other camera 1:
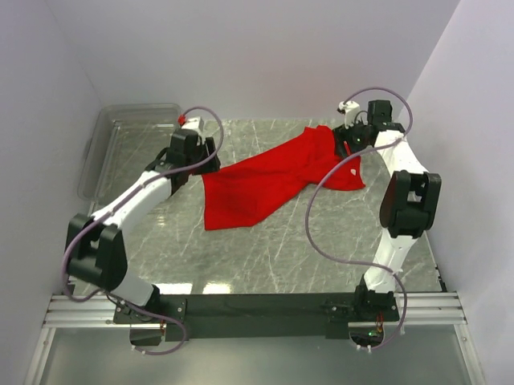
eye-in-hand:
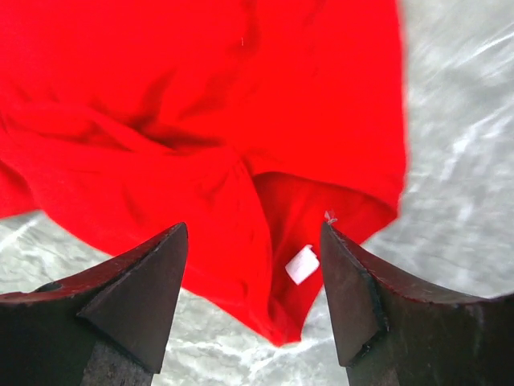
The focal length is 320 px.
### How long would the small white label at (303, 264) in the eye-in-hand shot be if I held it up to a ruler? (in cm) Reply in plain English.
Maybe 2.9 centimeters.

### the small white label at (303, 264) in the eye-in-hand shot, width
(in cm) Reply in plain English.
2.0 centimeters

